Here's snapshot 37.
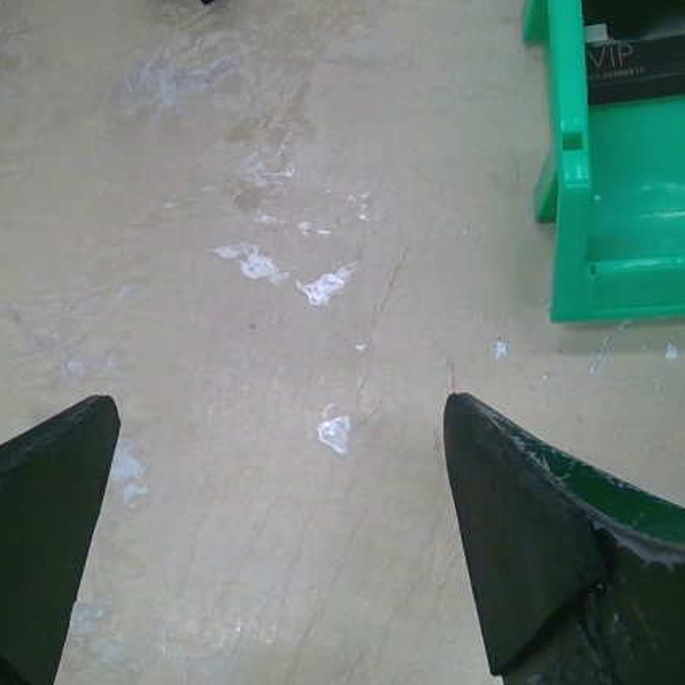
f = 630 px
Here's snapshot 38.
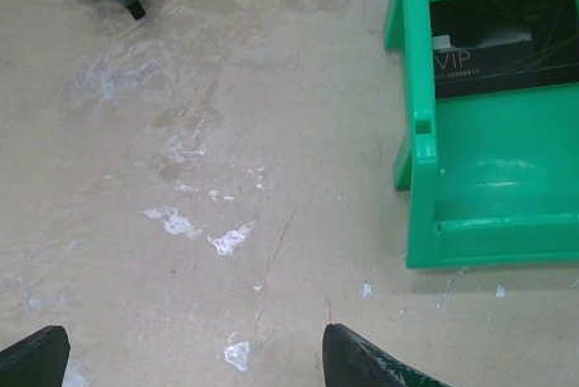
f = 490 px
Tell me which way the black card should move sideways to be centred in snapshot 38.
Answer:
Left.
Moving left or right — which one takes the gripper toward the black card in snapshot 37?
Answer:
Right.
